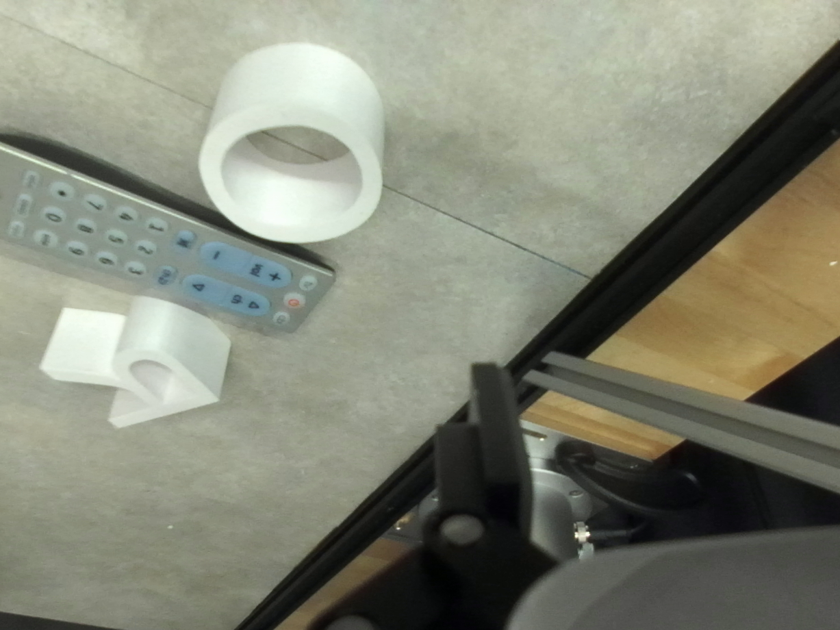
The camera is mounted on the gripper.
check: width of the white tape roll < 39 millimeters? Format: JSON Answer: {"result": false}
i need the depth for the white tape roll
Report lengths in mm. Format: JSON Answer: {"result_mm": 254}
